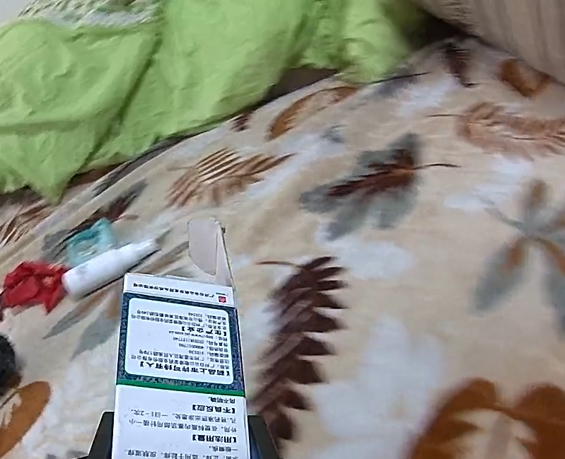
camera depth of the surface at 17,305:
40.1 cm
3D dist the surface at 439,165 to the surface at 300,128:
21.5 cm
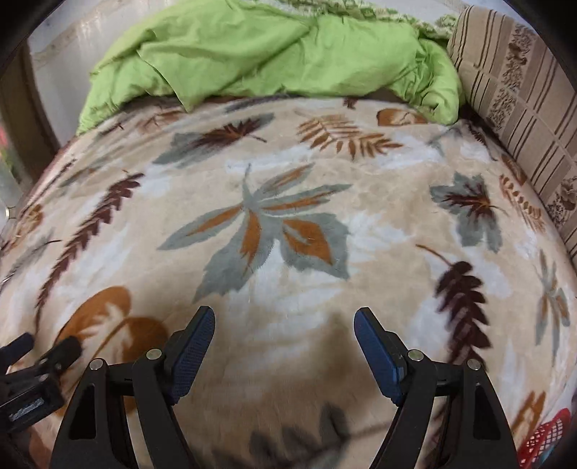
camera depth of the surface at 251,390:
10.7 cm
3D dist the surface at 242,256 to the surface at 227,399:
10.2 cm
